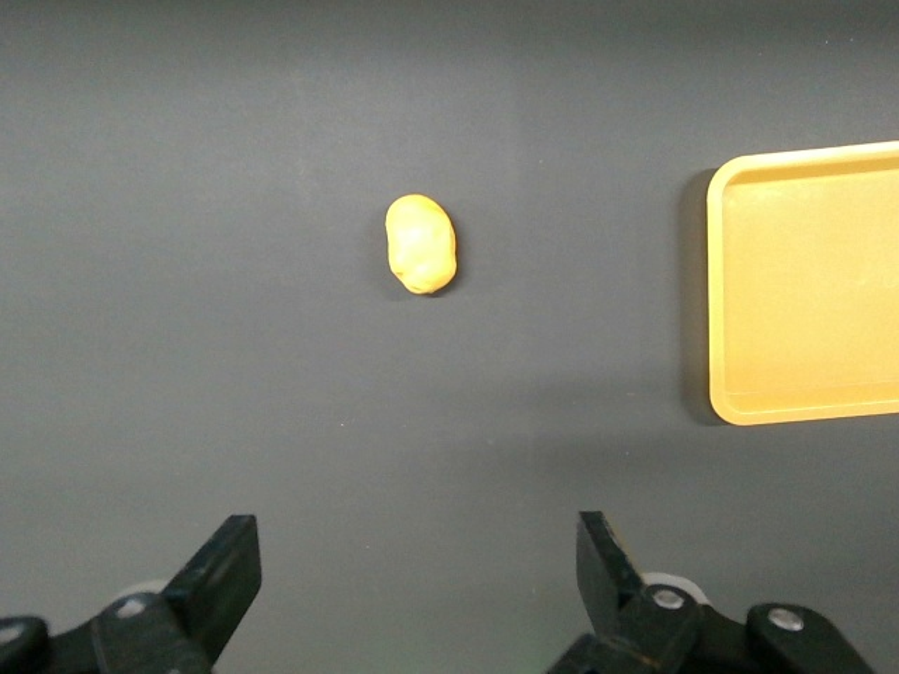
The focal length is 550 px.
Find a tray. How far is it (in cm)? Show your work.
Position in the image: (804, 223)
Edge pixels: (803, 150), (803, 419)
Size in the image = 419 - 150 = 269 px
Real size ~ 26.4 cm
Depth = focal length * real size / size in the image = 550 * 26.4 / 269 = 54.0 cm
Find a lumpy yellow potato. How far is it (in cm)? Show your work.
Position in the image: (419, 228)
Edge pixels: (418, 194), (423, 292)
Size in the image = sqrt((423 - 418)**2 + (292 - 194)**2) = 98 px
Real size ~ 9.2 cm
Depth = focal length * real size / size in the image = 550 * 9.2 / 98 = 51.6 cm
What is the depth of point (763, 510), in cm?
58.9
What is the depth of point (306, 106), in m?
0.530
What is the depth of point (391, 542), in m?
0.602
